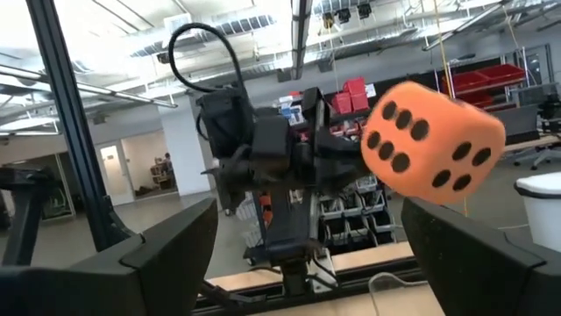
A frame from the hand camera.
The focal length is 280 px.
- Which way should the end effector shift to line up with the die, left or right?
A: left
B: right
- B
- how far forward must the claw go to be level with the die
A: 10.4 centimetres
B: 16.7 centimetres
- A
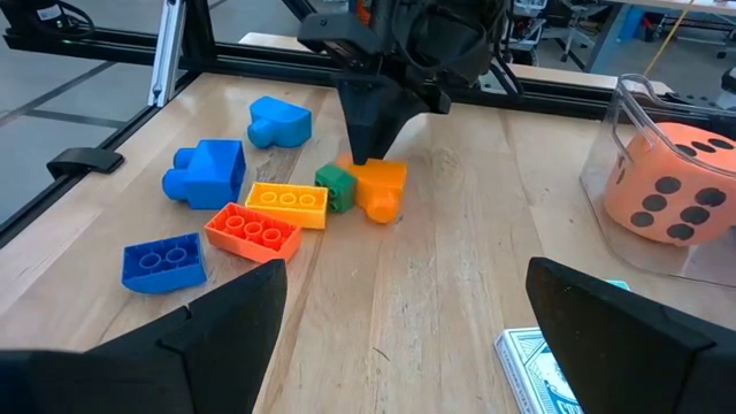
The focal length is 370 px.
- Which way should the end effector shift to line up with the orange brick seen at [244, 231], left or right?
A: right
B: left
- B
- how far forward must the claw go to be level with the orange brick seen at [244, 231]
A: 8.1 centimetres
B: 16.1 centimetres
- B
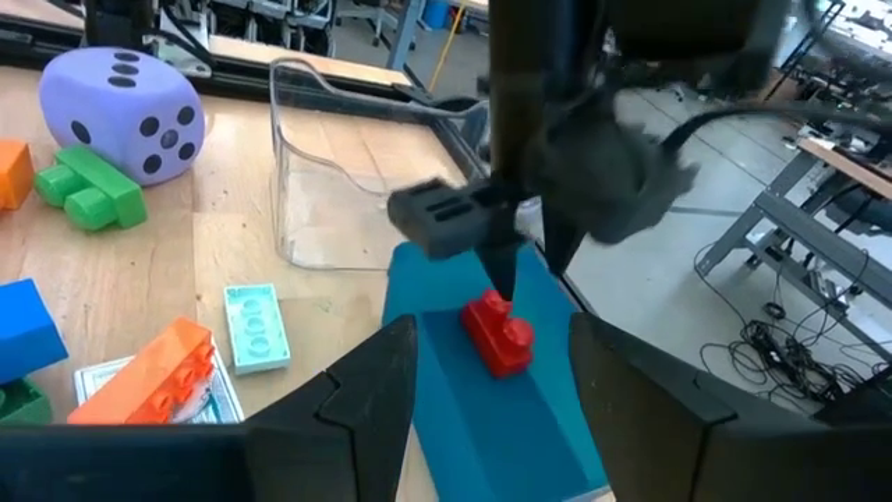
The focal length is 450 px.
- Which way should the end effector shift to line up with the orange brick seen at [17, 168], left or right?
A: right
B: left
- B
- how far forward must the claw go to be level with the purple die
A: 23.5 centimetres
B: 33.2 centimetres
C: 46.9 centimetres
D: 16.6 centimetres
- A
